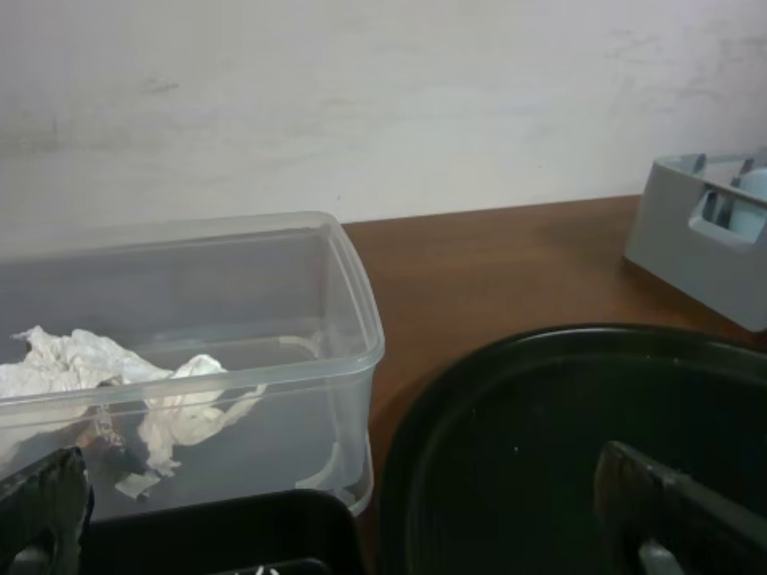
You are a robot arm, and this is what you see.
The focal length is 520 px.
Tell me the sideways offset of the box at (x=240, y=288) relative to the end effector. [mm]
Left 82 mm.
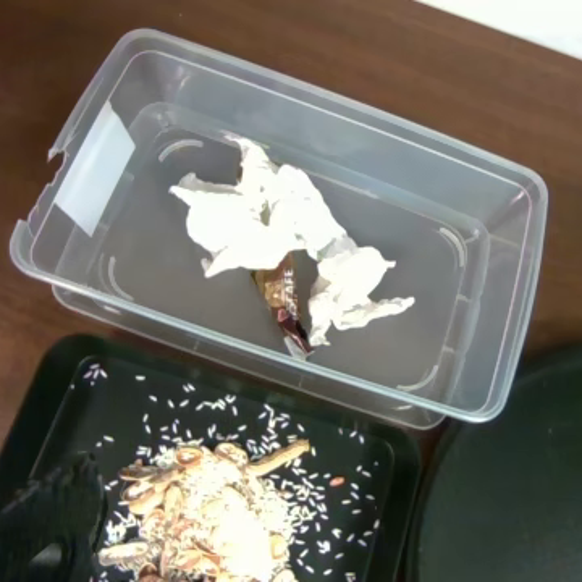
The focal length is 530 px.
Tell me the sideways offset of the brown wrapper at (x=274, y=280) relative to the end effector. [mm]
Left 67 mm.
